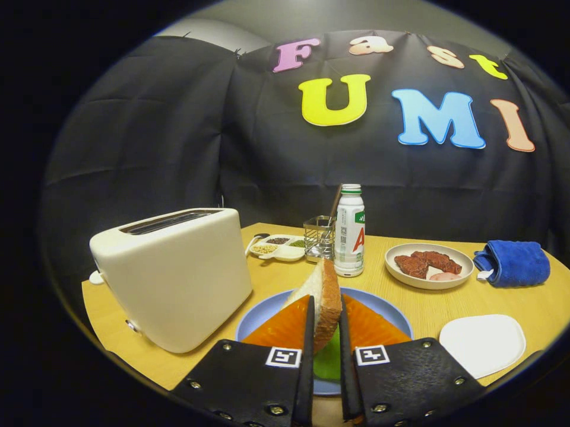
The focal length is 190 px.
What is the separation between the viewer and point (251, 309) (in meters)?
0.22

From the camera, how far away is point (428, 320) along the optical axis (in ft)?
0.56

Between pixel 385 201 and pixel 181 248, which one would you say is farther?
pixel 385 201

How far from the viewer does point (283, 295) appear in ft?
0.85

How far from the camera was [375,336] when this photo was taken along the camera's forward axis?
69 millimetres

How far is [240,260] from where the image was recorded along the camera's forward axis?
27.1 cm

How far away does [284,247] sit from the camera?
498mm

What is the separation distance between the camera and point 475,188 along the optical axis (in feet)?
1.39

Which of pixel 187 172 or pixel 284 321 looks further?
pixel 187 172

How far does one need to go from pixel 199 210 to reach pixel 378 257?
422 mm

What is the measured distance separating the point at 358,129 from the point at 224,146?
2.192 feet

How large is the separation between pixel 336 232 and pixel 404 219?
0.41 metres

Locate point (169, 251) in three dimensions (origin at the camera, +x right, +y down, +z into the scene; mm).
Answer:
(-116, 41, 158)

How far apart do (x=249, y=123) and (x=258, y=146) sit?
0.16 meters

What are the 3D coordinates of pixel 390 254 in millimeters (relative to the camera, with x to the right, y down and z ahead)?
(240, 110, 385)

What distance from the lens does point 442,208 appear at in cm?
51.2

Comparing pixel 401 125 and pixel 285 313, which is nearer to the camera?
pixel 285 313

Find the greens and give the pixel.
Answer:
(327,359)
